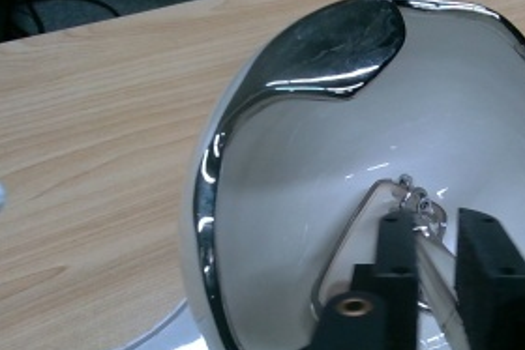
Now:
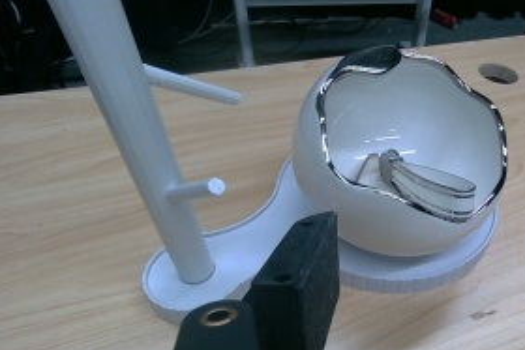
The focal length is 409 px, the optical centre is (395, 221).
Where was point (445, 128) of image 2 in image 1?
[499, 135]
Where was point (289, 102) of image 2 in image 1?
[244, 62]
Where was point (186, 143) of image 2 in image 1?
[81, 156]
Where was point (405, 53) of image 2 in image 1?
[417, 3]
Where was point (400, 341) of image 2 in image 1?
out of view
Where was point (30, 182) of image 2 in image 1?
out of view
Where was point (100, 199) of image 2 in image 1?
out of view
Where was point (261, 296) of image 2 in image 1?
on the gripper
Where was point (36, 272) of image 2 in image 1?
out of view
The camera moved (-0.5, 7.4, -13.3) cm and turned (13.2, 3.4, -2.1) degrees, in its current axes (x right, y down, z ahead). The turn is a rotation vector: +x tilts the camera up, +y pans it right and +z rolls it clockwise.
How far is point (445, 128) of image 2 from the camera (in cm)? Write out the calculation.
Same point in image 1: (499, 135)
Lens distortion: small
Without the rotation = (499, 135) rotated by (-13.2, -3.4, 2.1) degrees = (473, 234)
Parallax in y = 234 - 128 = 106 px
Pixels from centre = 234 - 221 = 13 px
Depth = (focal length × move down - pixels from centre × move ahead) / parallax = (409 × 7.4 - 13 × (-13.3)) / 106 = (3026.6 - (-172.9)) / 106 = 3199.5 / 106 = 30.2 cm
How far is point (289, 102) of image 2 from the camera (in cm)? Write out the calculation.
Same point in image 1: (244, 62)
Lens distortion: small
Without the rotation = (244, 62) rotated by (-13.2, -3.4, 2.1) degrees = (230, 155)
Parallax in x = 230 - 289 = -59 px
Pixels from centre = 230 - 395 = -165 px
Depth = (focal length × move right - pixels from centre × move ahead) / parallax = (409 × (-0.5) - (-165) × (-13.3)) / (-59) = (-204.5 - 2194.5) / (-59) = -2399 / (-59) = 40.7 cm
